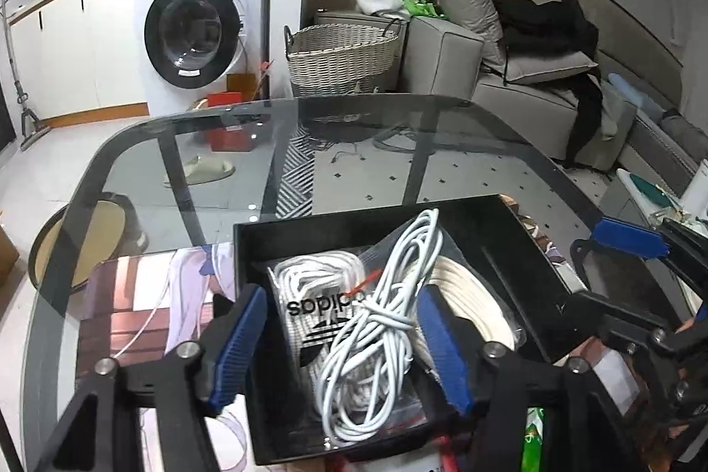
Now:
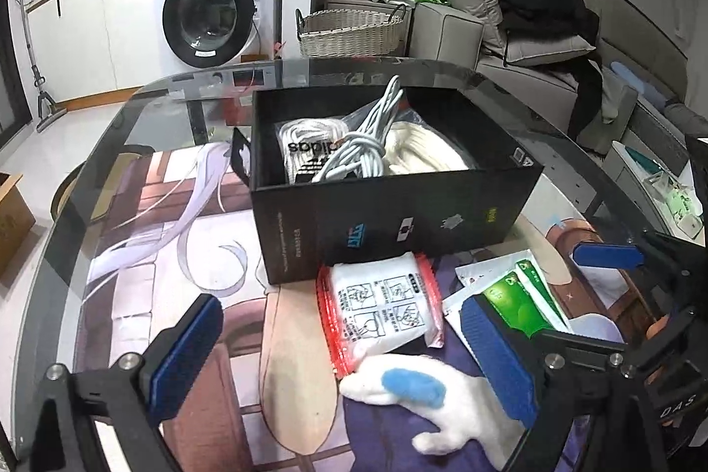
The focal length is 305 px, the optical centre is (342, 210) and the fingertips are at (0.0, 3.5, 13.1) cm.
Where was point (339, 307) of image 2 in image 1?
out of view
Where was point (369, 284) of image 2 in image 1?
out of view
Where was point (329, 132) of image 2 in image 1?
[339, 277]
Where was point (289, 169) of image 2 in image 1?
[290, 339]
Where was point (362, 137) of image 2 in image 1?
[386, 316]
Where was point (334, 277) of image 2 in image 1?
out of view
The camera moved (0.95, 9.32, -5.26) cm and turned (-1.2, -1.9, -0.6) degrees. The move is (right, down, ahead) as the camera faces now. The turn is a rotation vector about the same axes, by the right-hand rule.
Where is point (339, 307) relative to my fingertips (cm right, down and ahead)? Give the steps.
Same point in image 1: out of view, so can't triangulate
Estimated depth ≈ 14.8 cm
Right of the camera ≈ -0.2 cm
Down from the camera ≈ 4.9 cm
Offset = (right, down, depth) - fingertips = (-0.2, 4.9, 14.8) - (0.0, 3.5, 13.1) = (-0.2, 1.4, 1.7) cm
Would the fingertips close on that exact spot? maybe
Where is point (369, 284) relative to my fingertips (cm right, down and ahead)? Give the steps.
Same point in image 1: out of view, so can't triangulate
Estimated depth ≈ 15.6 cm
Right of the camera = (x - centre x) * depth / focal length = (369 - 342) * 15.6 / 305 = 1.4 cm
Down from the camera = (y - centre y) * depth / focal length = (284 - 210) * 15.6 / 305 = 3.8 cm
Offset = (right, down, depth) - fingertips = (1.4, 3.8, 15.6) - (0.0, 3.5, 13.1) = (1.4, 0.3, 2.5) cm
Would the fingertips close on that exact spot? no
